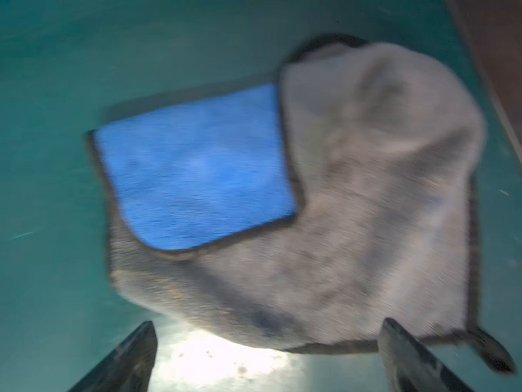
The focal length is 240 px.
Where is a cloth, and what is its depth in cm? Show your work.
Position in the image: (364, 186)
Endpoints: (107, 242), (473, 197)
Size in pixels = sqrt((473 - 107)^2 + (242 - 197)^2) = 369 px
Actual size: about 28.1 cm
Depth = focal length * actual size / size in pixels = 240 * 28.1 / 369 = 18.3 cm
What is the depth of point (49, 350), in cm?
21.2
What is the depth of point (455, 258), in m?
0.184
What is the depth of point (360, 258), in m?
0.188
